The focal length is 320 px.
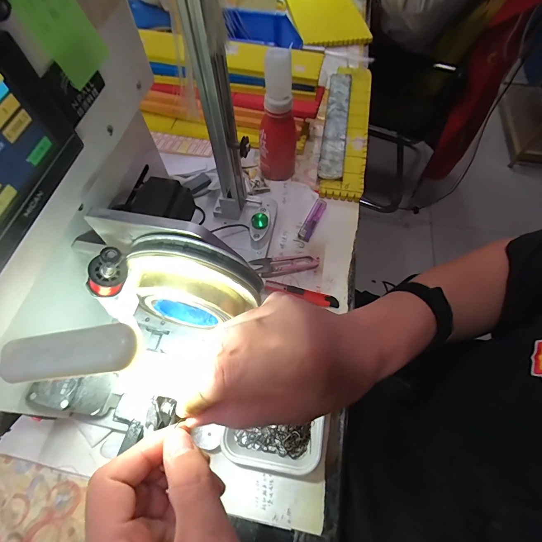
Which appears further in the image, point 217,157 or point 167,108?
point 167,108

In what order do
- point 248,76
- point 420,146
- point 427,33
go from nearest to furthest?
point 248,76, point 427,33, point 420,146

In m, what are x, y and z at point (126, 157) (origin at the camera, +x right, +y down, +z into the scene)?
(-0.178, -0.140, 0.393)

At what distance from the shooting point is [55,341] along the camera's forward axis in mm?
169

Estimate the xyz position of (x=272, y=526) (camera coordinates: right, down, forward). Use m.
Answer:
(0.001, 0.262, 0.326)

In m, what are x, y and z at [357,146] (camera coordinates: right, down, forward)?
(0.151, -0.218, 0.560)

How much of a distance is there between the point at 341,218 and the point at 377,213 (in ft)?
3.05

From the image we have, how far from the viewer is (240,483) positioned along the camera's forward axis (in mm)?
340

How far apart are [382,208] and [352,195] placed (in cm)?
90.7

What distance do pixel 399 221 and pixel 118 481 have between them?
136.9 centimetres

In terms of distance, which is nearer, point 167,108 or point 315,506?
point 315,506

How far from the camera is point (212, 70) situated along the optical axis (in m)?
0.30

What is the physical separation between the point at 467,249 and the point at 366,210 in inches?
22.08

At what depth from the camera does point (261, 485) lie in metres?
0.34

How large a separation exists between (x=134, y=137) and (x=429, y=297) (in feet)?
1.28

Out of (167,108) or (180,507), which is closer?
(180,507)

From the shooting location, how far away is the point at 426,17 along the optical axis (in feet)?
2.58

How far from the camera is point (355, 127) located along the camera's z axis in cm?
58.1

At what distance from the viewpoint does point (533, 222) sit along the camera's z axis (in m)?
1.33

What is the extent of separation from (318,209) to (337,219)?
3.4 centimetres

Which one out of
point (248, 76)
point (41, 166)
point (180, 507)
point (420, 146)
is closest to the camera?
point (180, 507)

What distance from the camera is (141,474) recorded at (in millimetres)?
187

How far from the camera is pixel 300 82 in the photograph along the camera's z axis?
532 millimetres
